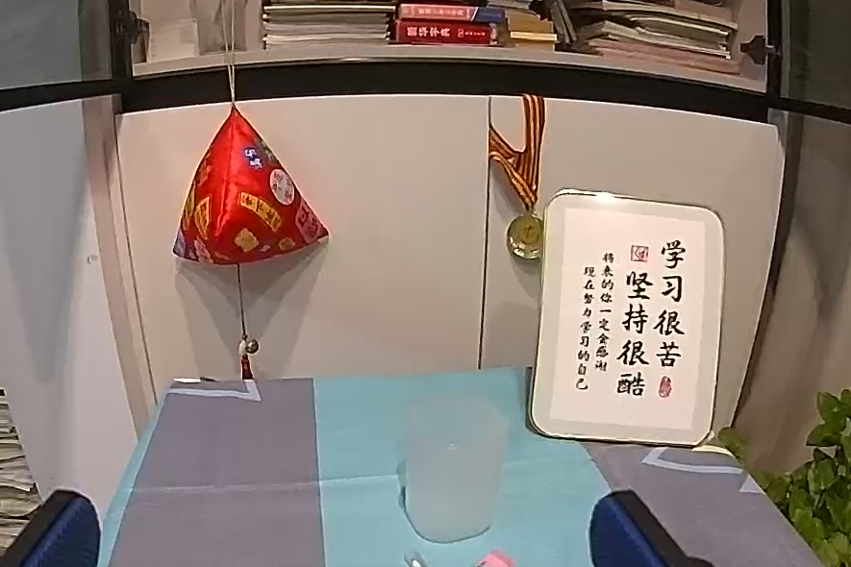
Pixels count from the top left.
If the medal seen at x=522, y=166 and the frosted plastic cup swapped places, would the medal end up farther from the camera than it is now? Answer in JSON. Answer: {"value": "no"}
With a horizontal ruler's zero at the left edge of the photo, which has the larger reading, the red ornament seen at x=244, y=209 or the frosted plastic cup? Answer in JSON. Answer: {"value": "the frosted plastic cup"}
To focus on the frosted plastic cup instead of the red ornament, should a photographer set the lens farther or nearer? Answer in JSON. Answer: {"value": "nearer"}
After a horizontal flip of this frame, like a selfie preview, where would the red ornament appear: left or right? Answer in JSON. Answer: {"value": "right"}
